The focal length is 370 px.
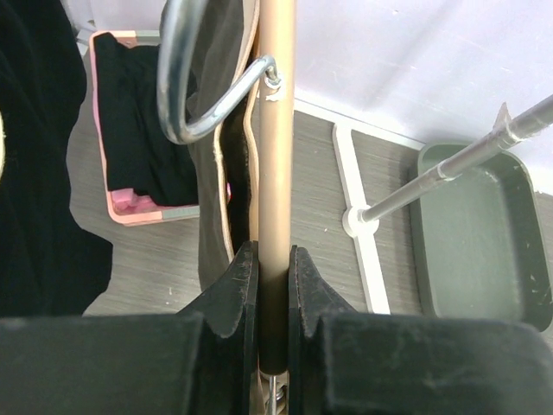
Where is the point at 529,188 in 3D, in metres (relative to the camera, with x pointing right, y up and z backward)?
(0.490, 0.038, -0.717)

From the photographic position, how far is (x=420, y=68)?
1.941ft

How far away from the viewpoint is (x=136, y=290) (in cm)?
54.3

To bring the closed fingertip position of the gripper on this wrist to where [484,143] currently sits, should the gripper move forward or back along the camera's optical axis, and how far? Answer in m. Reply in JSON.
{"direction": "forward", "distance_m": 0.208}

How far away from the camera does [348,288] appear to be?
0.63 meters

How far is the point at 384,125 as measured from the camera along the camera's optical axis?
0.74 m

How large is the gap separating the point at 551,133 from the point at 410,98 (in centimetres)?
26.8

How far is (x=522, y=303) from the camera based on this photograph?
0.69m

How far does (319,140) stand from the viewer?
0.69m

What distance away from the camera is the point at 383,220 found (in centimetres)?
68.2

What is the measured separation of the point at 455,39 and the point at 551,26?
113 millimetres

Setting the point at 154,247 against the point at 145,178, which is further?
the point at 154,247

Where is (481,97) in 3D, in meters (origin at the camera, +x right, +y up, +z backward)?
(0.346, 0.185, -0.624)

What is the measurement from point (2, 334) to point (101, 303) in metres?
0.55

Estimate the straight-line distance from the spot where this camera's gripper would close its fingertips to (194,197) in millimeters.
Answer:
395

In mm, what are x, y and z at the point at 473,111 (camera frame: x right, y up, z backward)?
(349, 171, -659)

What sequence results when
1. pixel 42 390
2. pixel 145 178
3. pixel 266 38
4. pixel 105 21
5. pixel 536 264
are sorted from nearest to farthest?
pixel 42 390, pixel 266 38, pixel 145 178, pixel 105 21, pixel 536 264

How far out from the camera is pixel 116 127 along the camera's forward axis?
48.8cm

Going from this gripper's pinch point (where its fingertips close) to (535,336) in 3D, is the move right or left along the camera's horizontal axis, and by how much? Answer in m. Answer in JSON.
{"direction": "right", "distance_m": 0.026}

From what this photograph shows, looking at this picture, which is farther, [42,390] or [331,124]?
[331,124]

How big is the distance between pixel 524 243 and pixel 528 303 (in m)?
0.11

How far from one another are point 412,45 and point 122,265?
539 mm

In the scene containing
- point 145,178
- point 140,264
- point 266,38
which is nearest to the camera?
point 266,38

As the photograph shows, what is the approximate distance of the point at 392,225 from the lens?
2.243ft

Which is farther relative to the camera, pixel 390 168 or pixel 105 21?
pixel 390 168

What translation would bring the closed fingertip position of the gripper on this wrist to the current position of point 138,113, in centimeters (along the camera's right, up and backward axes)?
(-19.1, 15.0, -37.3)

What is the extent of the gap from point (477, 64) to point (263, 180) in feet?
1.91
